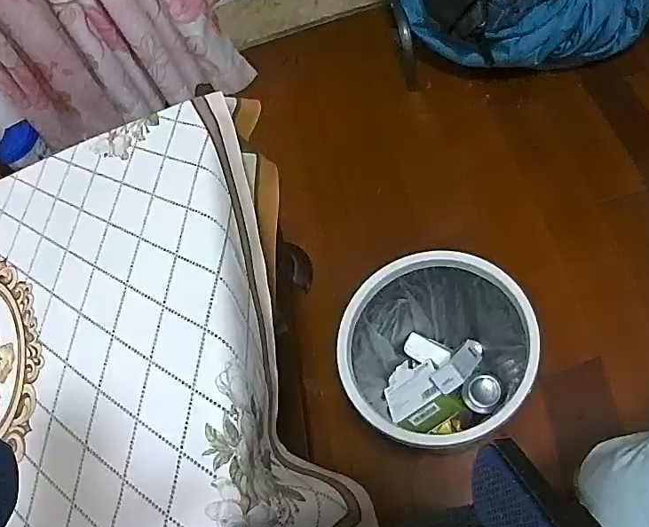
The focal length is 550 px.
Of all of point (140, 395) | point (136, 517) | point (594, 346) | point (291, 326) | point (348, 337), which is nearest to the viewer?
point (136, 517)

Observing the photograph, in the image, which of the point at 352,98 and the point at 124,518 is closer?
the point at 124,518

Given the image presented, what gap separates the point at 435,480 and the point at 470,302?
11.68 inches

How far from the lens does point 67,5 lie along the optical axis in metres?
1.050

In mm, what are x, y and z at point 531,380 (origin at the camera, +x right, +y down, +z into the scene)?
(240, 129, 587)

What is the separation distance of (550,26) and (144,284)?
964 millimetres

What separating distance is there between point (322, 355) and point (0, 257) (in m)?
0.560

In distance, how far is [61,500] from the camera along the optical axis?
469 millimetres

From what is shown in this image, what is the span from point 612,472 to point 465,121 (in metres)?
0.910

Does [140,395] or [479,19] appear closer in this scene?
[140,395]

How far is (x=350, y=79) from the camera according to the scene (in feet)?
4.216

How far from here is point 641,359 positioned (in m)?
0.807

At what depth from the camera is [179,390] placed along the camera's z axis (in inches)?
19.78

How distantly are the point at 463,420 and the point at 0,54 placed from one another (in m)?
1.206

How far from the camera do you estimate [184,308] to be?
0.549m

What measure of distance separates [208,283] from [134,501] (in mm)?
233

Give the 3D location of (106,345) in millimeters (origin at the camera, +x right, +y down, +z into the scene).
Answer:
(-232, 88, 550)

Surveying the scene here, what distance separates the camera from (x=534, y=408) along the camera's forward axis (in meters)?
0.822

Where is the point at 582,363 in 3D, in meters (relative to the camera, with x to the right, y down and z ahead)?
(0.436, 0.159, 0.834)

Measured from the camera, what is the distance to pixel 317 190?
3.751ft

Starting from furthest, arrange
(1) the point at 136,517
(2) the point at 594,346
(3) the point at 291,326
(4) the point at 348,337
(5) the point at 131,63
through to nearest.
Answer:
(5) the point at 131,63 > (3) the point at 291,326 > (2) the point at 594,346 > (4) the point at 348,337 > (1) the point at 136,517

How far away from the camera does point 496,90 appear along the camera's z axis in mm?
1158

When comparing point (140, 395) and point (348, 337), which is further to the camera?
point (348, 337)
